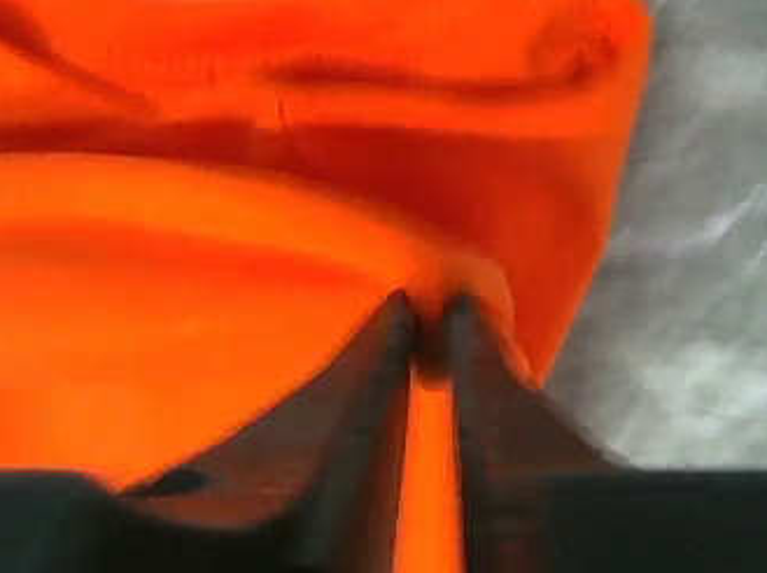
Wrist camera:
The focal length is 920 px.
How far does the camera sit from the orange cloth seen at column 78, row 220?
7.5 in
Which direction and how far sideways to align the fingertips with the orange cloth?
left: 2.9 in
